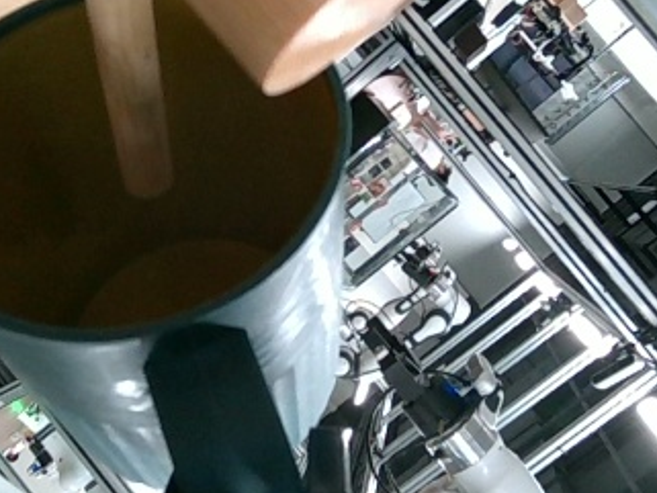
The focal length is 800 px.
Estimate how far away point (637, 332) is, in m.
1.665
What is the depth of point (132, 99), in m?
0.144
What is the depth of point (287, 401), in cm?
15.1
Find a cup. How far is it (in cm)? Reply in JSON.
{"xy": [72, 275], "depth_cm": 19.0}
